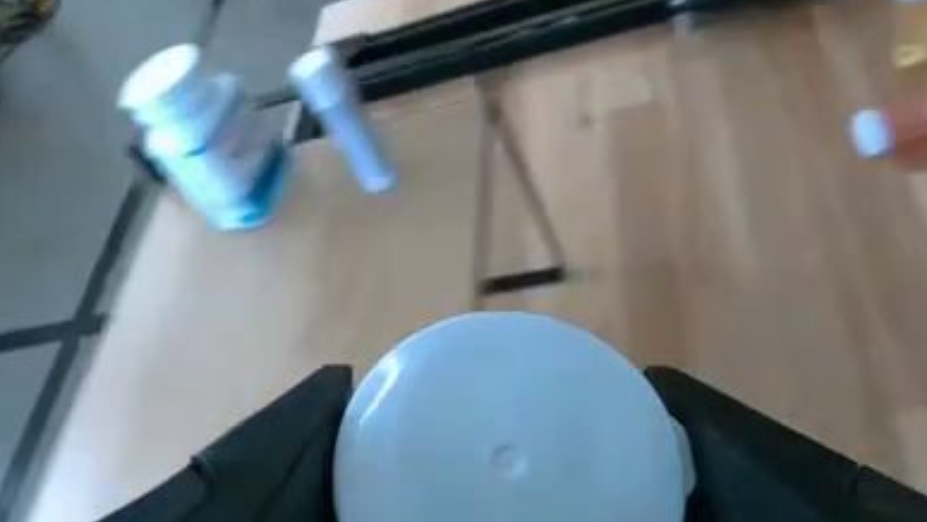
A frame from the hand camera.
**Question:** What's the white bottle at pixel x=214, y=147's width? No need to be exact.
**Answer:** Side to side, the width of the white bottle at pixel x=214, y=147 is about 5 centimeters.

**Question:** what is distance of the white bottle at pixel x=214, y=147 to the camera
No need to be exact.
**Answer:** The white bottle at pixel x=214, y=147 appears at a camera distance of 36 centimeters.

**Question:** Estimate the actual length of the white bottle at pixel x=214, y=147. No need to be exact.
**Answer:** In the real world, the longest dimension of the white bottle at pixel x=214, y=147 is about 9 centimeters.

